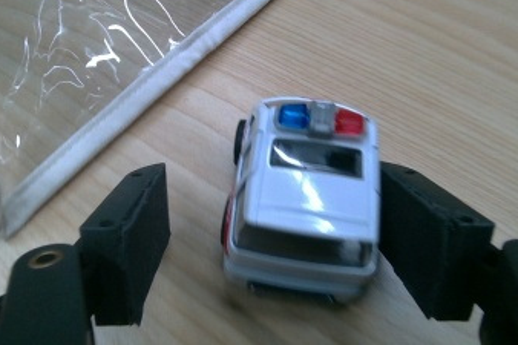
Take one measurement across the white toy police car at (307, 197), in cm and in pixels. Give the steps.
Actual span: about 5.1 cm
Edge pixels: (293, 289), (323, 101)
Apparent span = sqrt((323 - 293)^2 + (289 - 101)^2) = 190 px
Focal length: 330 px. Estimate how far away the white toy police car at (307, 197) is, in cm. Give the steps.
Distance = focal length * actual span / apparent span = 330 * 5.1 / 190 = 8.9 cm
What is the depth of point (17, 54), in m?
0.15
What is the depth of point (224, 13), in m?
0.15
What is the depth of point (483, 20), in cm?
16.1
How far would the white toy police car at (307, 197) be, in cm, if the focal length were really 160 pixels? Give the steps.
Distance = focal length * actual span / apparent span = 160 * 5.1 / 190 = 4.3 cm
